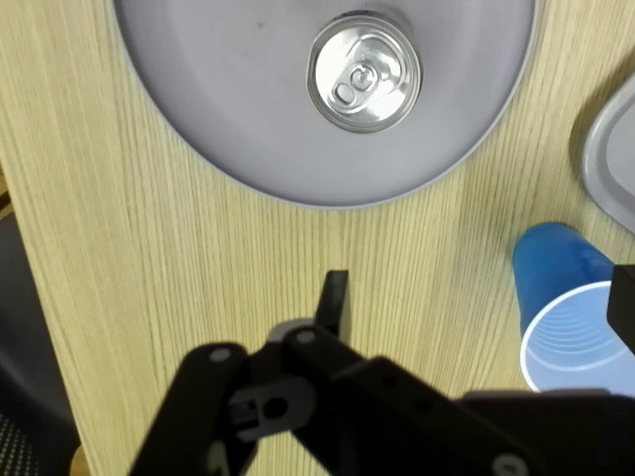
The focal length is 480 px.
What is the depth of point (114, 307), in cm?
42.9
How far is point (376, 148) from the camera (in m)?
0.348
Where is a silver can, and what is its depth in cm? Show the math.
Pixel: (366, 70)
Edges: (308, 72), (421, 72)
Size in the image = 421 - 308 = 113 px
Physical size ≈ 5.3 cm
Depth = focal length * physical size / size in the image = 480 * 5.3 / 113 = 22.5 cm
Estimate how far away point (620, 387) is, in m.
0.300
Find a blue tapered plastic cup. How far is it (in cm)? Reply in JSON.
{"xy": [577, 356], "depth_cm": 32.8}
